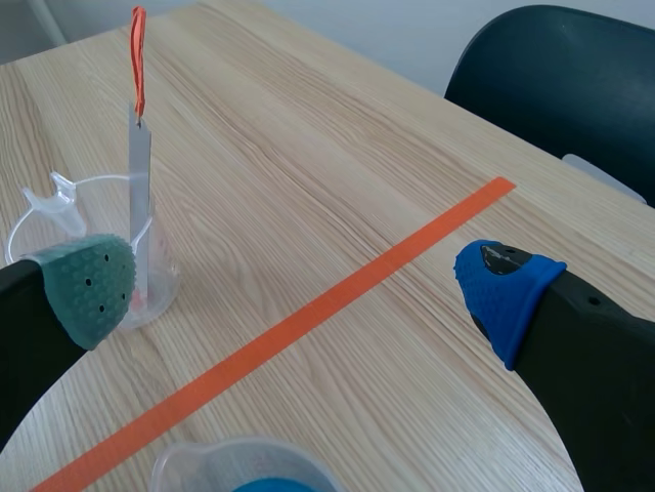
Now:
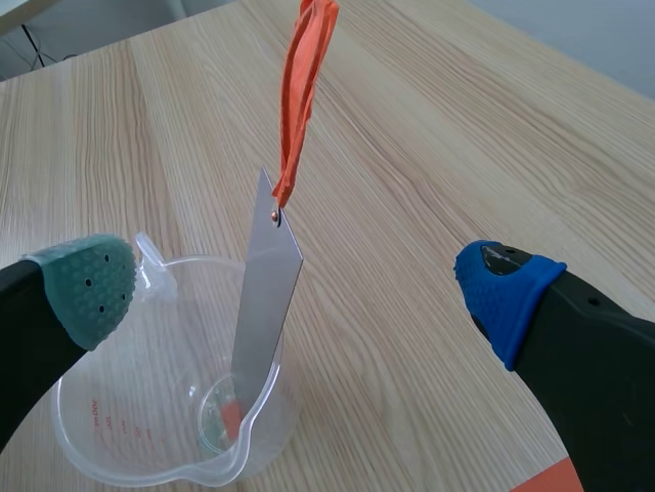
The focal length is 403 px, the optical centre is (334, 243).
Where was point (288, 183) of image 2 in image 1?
[141, 101]
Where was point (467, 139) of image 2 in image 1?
[299, 117]
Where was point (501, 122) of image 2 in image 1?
[323, 104]
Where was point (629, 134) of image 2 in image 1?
[403, 105]
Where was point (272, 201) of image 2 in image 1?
[135, 115]
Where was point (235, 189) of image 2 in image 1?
[127, 165]
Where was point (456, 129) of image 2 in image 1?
[292, 111]
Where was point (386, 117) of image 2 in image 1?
[242, 107]
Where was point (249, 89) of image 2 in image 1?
[133, 96]
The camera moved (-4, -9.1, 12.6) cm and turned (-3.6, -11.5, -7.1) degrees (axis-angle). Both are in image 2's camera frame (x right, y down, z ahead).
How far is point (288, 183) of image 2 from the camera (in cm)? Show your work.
In image 1: (141, 101)
Lens distortion: small
Without the rotation = (141, 101) rotated by (3.6, 11.5, 7.1) degrees = (248, 65)
Parallax in y = 65 - 183 = -118 px
Pixels from centre = 65 - 243 = -178 px
Depth = (focal length * move down - pixels from centre * move ahead) / parallax = (403 * (-9.1) - (-178) * 12.6) / (-118) = (-3667.3 - (-2242.8)) / (-118) = -1424.5 / (-118) = 12.1 cm
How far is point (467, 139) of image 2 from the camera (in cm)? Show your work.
In image 1: (299, 117)
Lens distortion: small
Without the rotation = (299, 117) rotated by (3.6, 11.5, 7.1) degrees = (398, 89)
Parallax in x = 398 - 467 = -69 px
Pixels from centre = 398 - 334 = 64 px
Depth = (focal length * move right - pixels from centre * move ahead) / parallax = (403 * (-4) - 64 * 12.6) / (-69) = (-1612 - 806.4) / (-69) = -2418.4 / (-69) = 35.0 cm
